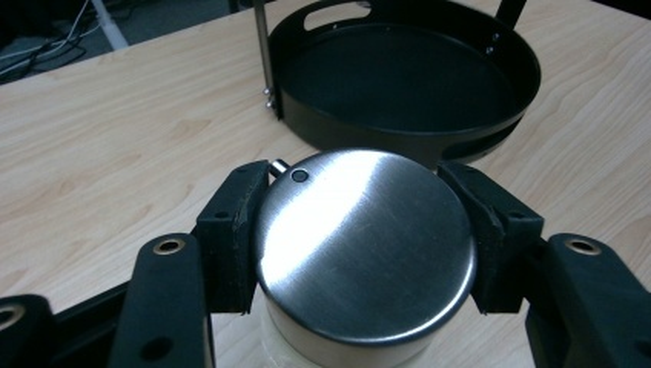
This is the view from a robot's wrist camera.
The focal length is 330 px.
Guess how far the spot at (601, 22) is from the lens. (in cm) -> 43.1cm
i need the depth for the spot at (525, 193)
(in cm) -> 25.5cm
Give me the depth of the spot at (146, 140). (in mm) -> 291mm
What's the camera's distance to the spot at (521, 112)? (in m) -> 0.255m
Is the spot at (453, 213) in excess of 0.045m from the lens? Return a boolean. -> true
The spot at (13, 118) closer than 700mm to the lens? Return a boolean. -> true
